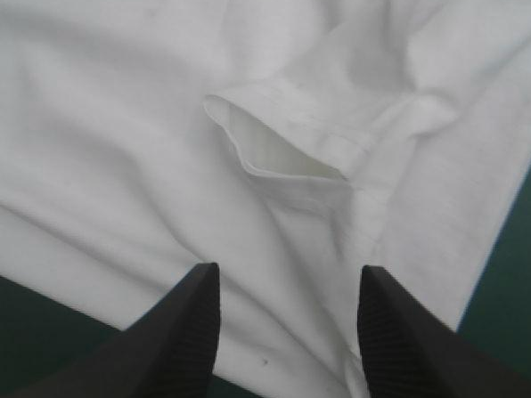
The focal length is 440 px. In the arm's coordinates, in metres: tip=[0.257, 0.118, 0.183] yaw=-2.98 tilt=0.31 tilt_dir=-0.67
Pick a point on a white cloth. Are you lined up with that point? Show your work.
White cloth: pixel (383, 114)
Where the gripper would land: (328, 219)
Gap right in the image ≈ 0.024 m
Gap up in the image ≈ 0.052 m
Image right, in the arm's axes = (cos(yaw), sin(yaw)) = (cos(-2.98), sin(-2.98)) = (-0.987, -0.161)
Image up, in the arm's axes = (-sin(yaw), cos(yaw)) = (0.161, -0.987)
Move = gap right × image right + gap up × image up = 0.024 × (-0.987, -0.161) + 0.052 × (0.161, -0.987) = (-0.015, -0.055) m
Target = tip + move = (0.257, 0.118) + (-0.015, -0.055) = (0.242, 0.063) m
Distance to move = √((-0.015)² + (-0.055)²) = 0.057 m
Lined up (within 0.02 m)? 0.057 ≥ 0.02, so no
